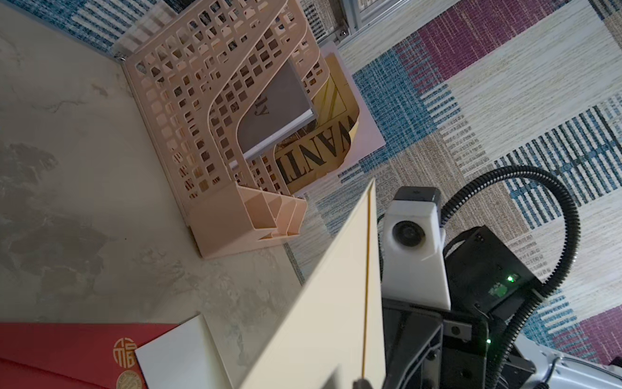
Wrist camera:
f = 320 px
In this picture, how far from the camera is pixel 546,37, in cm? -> About 64.9 cm.
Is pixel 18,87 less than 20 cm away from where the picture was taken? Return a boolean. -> False
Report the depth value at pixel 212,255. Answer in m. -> About 0.442 m.
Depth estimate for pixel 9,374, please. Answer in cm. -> About 20.4 cm.
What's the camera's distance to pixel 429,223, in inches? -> About 8.1 in.
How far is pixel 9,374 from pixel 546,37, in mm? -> About 908 mm.
